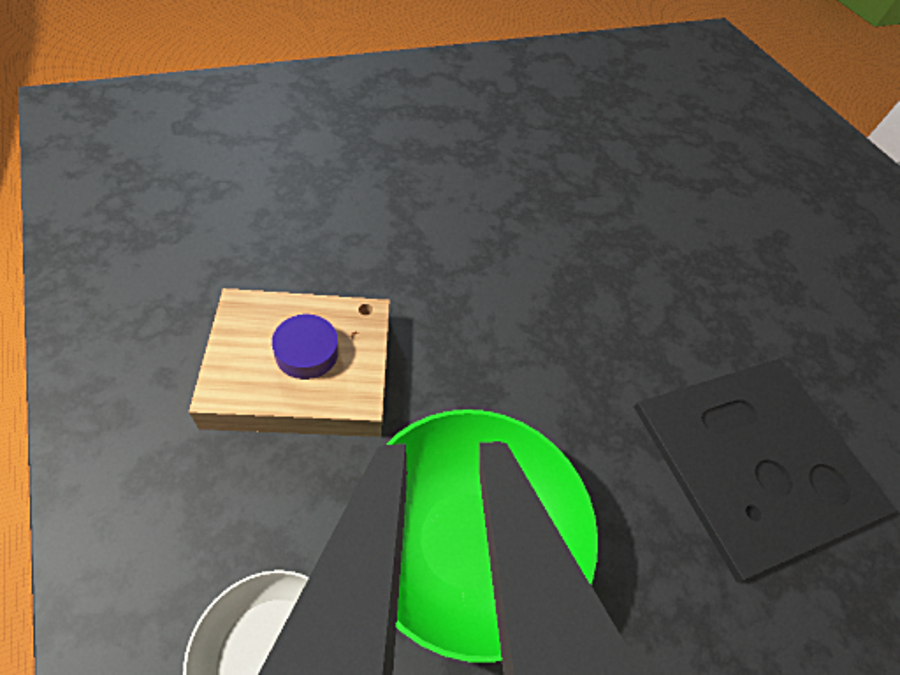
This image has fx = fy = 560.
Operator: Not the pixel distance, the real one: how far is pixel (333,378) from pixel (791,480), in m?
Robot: Approx. 0.40 meters
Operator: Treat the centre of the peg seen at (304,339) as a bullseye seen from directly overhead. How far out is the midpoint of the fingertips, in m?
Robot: Approx. 0.23 meters
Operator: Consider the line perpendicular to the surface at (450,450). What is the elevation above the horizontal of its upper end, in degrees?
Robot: Approx. 41 degrees
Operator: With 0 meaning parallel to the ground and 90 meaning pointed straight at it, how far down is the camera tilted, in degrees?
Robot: Approx. 55 degrees
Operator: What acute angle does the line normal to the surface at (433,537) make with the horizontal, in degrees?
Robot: Approx. 90 degrees
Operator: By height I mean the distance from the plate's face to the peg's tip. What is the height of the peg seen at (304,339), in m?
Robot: Approx. 0.02 meters
